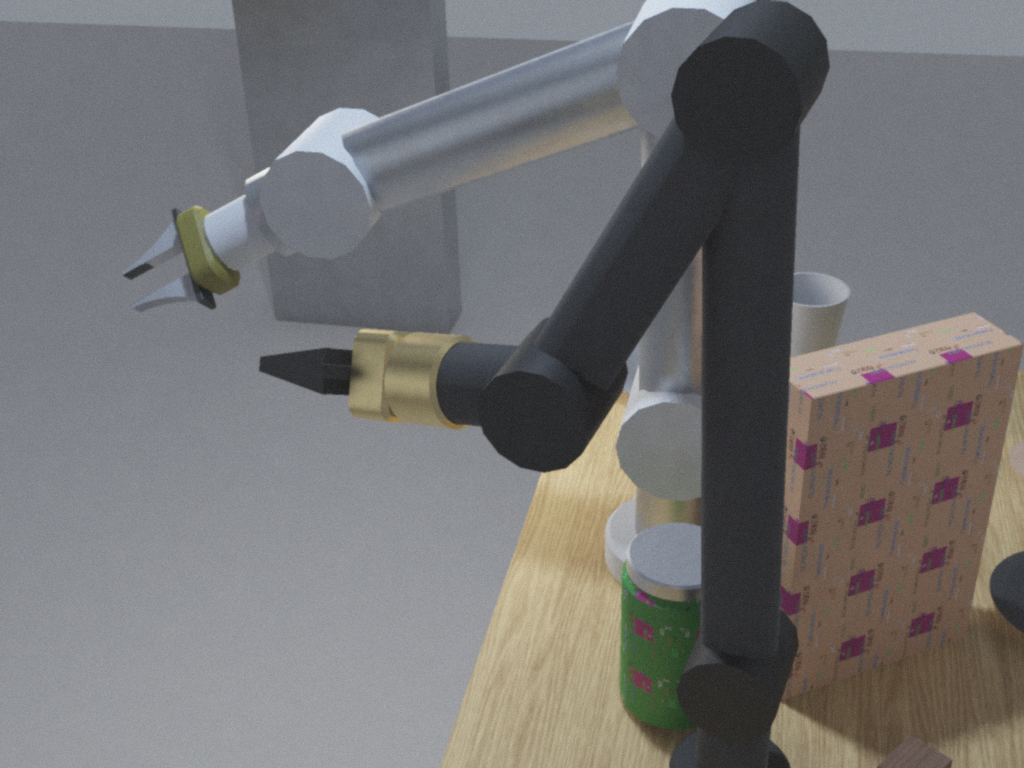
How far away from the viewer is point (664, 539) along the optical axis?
99.3cm

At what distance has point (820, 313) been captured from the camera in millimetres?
1416

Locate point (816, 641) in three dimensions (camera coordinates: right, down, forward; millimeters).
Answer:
(241, 204, 1025)

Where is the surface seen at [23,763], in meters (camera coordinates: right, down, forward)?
(-0.833, 0.647, 2.211)

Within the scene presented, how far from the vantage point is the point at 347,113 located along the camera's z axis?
1147mm

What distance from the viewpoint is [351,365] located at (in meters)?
0.853

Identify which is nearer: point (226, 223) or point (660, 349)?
point (660, 349)

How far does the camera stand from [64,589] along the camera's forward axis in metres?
2.606

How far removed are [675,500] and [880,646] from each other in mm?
206

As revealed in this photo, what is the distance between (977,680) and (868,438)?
0.265 meters

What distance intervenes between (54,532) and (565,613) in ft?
6.323

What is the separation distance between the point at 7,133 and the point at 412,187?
436.6cm

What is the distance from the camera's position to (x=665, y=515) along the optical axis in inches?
44.58

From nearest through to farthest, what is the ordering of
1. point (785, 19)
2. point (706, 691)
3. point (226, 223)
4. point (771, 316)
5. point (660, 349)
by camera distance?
point (785, 19) → point (771, 316) → point (706, 691) → point (660, 349) → point (226, 223)

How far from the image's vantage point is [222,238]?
3.722 ft

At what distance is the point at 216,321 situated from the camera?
11.742ft

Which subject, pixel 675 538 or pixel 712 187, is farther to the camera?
pixel 675 538
